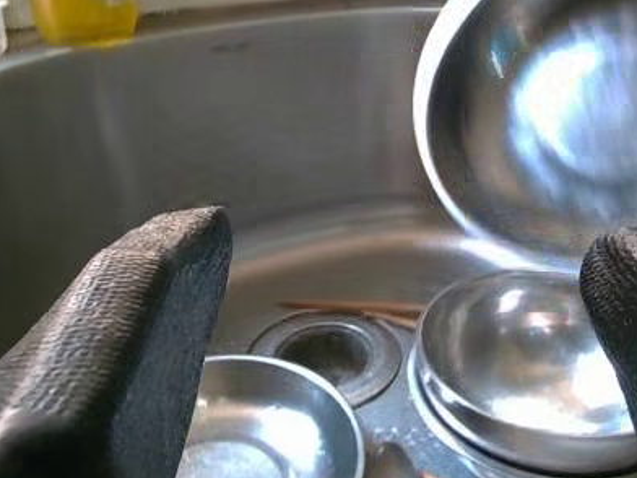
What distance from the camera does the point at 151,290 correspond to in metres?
0.07

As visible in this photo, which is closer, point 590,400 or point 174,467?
point 174,467

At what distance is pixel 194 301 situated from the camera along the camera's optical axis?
0.276ft

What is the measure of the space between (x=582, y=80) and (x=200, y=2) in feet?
1.16

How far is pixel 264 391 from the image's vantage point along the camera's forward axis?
17.04 inches

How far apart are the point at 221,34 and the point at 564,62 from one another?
11.51 inches

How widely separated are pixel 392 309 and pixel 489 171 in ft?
0.80

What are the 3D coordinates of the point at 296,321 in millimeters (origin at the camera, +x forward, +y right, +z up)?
(517, -16, -62)

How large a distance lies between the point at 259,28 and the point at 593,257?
44.1 centimetres

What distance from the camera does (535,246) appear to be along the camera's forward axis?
0.28 meters

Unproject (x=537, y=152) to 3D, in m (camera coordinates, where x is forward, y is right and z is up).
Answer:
(0.276, 0.094, 0.037)

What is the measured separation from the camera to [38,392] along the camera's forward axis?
6.2 centimetres

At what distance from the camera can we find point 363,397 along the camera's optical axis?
44.0 centimetres

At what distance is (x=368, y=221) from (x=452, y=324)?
0.636ft

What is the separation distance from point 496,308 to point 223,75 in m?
0.27

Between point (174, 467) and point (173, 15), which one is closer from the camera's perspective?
point (174, 467)

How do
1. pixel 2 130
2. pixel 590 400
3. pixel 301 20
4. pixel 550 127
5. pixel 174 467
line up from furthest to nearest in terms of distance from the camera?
pixel 301 20, pixel 2 130, pixel 590 400, pixel 550 127, pixel 174 467

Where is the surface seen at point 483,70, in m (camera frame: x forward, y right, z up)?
(0.279, 0.072, 0.074)

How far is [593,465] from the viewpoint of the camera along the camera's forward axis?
31.0 centimetres

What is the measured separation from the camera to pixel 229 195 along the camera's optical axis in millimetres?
544

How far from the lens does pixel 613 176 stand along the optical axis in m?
0.27

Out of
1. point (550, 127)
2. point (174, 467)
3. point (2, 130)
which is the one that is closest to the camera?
point (174, 467)

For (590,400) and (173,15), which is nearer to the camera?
(590,400)
